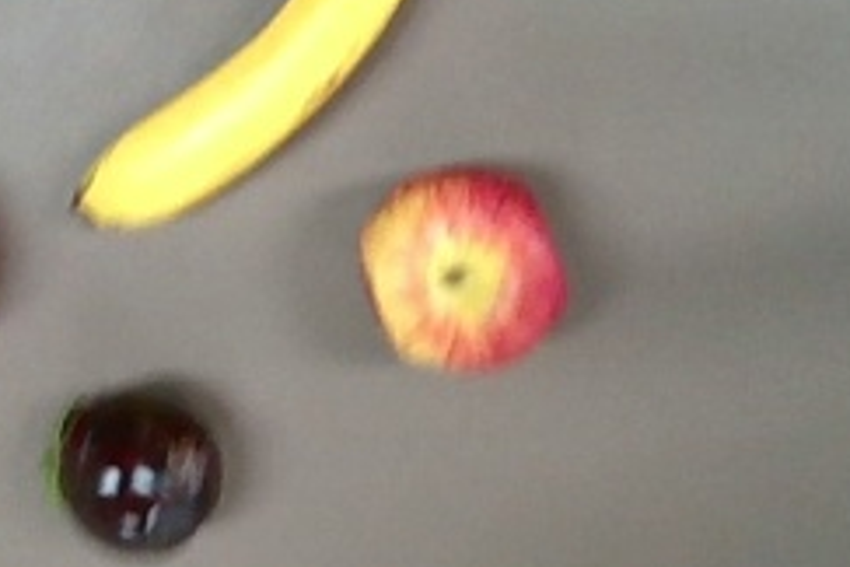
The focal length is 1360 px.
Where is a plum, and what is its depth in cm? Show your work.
Pixel: (134, 470)
Opposite edges: (57, 474), (218, 474)
Apparent size = 218 − 57 = 161 px
Physical size ≈ 5.7 cm
Depth = focal length × physical size / apparent size = 1360 × 5.7 / 161 = 48.1 cm
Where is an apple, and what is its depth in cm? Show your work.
Pixel: (459, 267)
Opposite edges: (431, 172), (495, 364)
Apparent size = √((495 − 431)² + (364 − 172)²) = 202 px
Physical size ≈ 6.8 cm
Depth = focal length × physical size / apparent size = 1360 × 6.8 / 202 = 45.8 cm
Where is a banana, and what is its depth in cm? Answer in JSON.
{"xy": [299, 8], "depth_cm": 46.1}
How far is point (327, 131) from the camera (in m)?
0.503
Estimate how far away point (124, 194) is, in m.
0.477
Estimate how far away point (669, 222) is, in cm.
50.0
